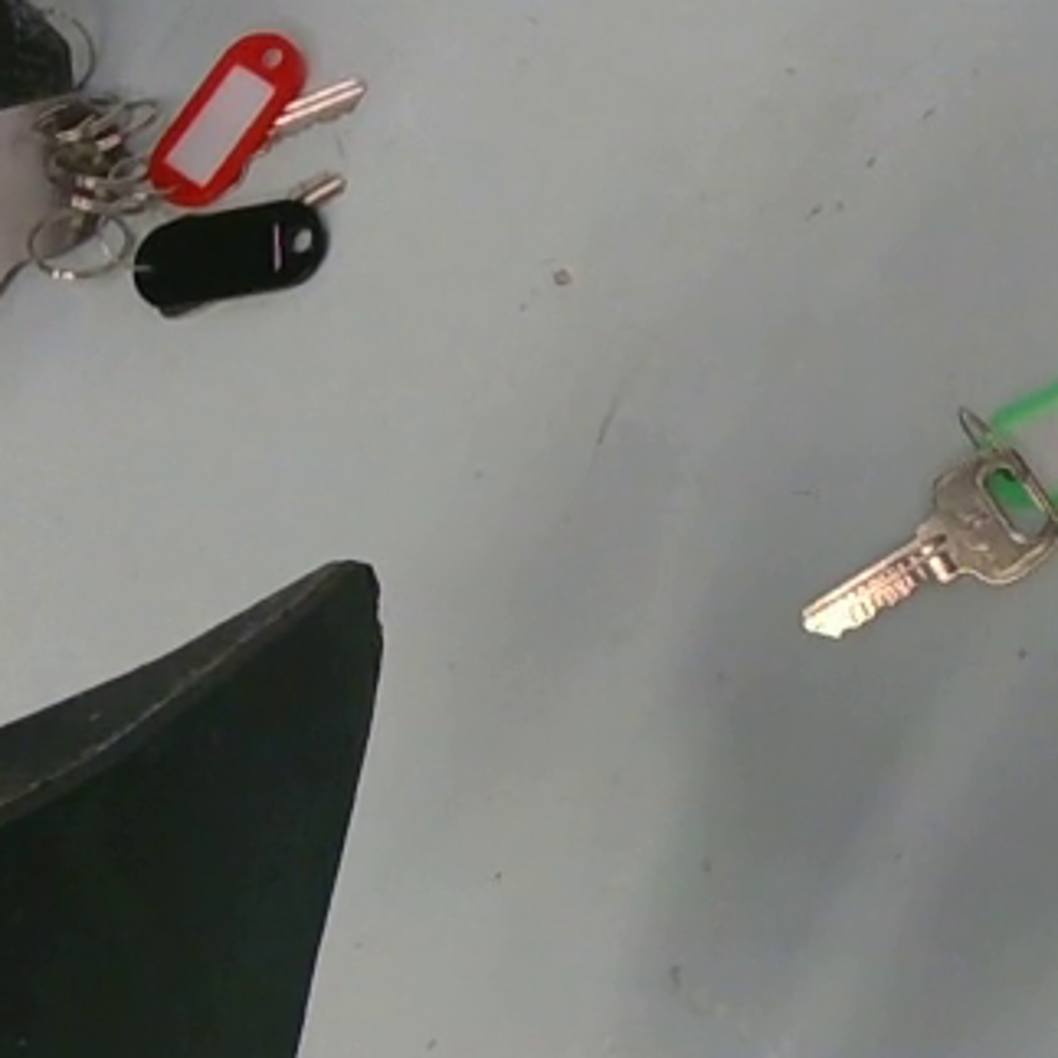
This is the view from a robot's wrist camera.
Question: Pushing the red tag at column 221, row 132 over toward the plain silver key at column 967, row 538: right or left, camera view?
Answer: Right.

Question: Say the red tag at column 221, row 132 is blown leftward. Does it drift toward the middle or the edge of the image?
Answer: The edge.

Question: If detections are sorted by top-left-origin y in ascending order, which comes first, the plain silver key at column 967, row 538 or the red tag at column 221, row 132?
Answer: The red tag.

Question: If y increases upward from the bottom of the image, is the y of the plain silver key at column 967, row 538 minus the y of the red tag at column 221, row 132 negative or positive?
Answer: Negative.

